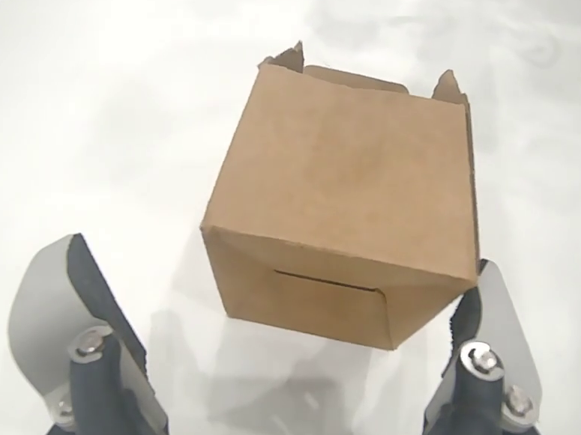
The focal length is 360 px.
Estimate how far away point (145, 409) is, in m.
0.076
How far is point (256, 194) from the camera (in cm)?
10.8
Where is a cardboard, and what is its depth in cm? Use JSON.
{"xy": [339, 224], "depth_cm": 10.4}
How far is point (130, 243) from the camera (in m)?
0.185
